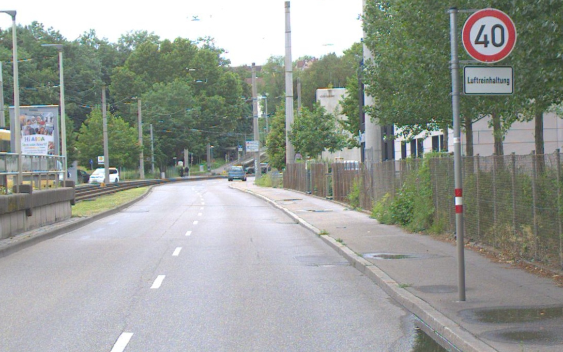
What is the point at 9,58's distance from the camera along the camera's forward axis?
34804 millimetres

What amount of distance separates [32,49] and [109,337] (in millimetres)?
24259

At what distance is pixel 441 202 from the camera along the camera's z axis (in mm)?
38668

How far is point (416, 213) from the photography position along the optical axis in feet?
138

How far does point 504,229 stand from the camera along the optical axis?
100ft

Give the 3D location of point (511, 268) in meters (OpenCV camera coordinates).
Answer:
(3.28, 1.31, 25.39)

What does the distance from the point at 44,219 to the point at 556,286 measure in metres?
20.8

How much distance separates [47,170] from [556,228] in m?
20.3

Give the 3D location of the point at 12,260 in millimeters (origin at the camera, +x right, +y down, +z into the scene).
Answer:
(-4666, 1446, 30568)

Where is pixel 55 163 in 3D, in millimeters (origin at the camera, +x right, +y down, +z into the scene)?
(-5710, -307, 44670)

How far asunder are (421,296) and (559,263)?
424cm

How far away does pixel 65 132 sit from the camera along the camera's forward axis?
170 feet

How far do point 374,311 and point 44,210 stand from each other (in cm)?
2124

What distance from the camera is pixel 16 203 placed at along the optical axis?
115 feet

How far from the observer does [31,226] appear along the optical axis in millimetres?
38370

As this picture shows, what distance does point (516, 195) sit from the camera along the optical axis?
95.3 feet

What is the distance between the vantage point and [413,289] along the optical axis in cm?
2232
